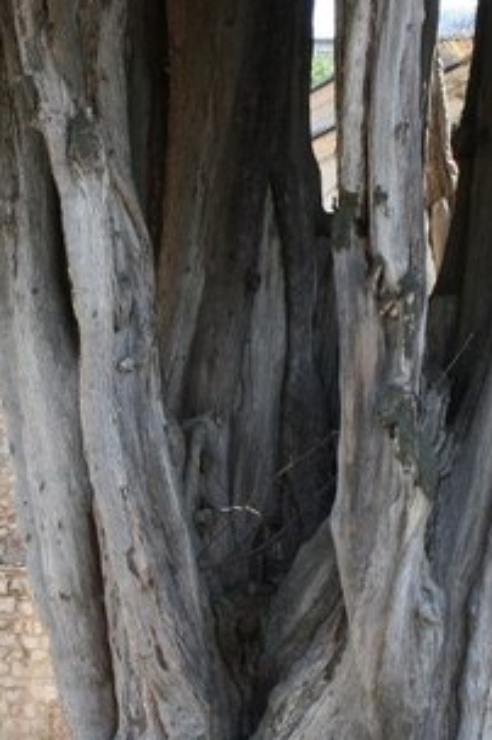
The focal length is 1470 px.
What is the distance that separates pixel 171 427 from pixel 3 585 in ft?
33.3

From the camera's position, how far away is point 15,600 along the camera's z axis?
44.8 ft

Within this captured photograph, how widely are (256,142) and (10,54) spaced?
76 cm

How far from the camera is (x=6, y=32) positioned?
417 centimetres

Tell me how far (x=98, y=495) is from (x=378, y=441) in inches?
29.8

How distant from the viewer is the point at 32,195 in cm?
411

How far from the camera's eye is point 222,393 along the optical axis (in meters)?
4.16

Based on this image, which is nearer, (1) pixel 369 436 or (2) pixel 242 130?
(1) pixel 369 436

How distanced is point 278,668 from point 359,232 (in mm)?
1133

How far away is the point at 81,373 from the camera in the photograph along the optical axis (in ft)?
12.5

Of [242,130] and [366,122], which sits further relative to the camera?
[242,130]

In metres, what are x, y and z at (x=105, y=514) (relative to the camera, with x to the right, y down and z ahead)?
(-0.35, 0.36, 3.70)

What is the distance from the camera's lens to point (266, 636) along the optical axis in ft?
12.6

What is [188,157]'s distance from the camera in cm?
431

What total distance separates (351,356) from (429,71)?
123 cm

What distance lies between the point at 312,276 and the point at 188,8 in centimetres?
87

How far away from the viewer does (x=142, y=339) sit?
3819mm

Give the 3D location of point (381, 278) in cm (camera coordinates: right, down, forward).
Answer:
(32, -22, 352)

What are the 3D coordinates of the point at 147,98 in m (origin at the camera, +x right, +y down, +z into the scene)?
(-0.28, -0.79, 4.38)

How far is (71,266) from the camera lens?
3846 mm

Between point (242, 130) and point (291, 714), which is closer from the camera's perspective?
point (291, 714)
